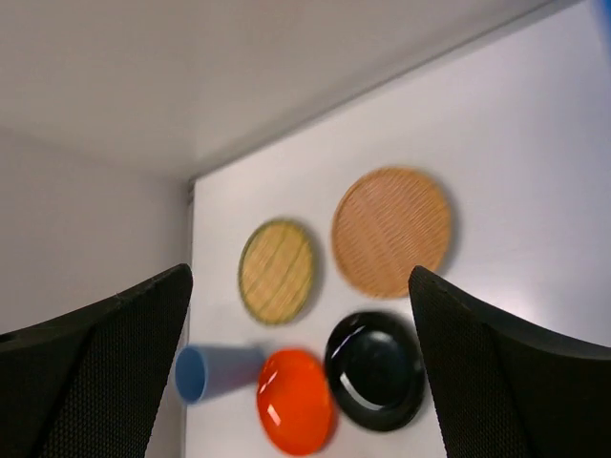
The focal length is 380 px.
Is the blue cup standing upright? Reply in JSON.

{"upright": false, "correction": "The blue cup is lying on its side."}

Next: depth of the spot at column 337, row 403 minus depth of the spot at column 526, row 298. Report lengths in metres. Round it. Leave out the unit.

0.11

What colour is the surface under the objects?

The surface under the objects is white.

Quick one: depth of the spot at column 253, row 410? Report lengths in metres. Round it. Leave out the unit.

0.62

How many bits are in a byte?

A byte normally has eight bits.

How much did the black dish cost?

The photo can't tell me what the black dish cost.

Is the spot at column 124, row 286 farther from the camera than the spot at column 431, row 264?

yes

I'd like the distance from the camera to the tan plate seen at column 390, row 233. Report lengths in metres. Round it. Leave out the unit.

0.50

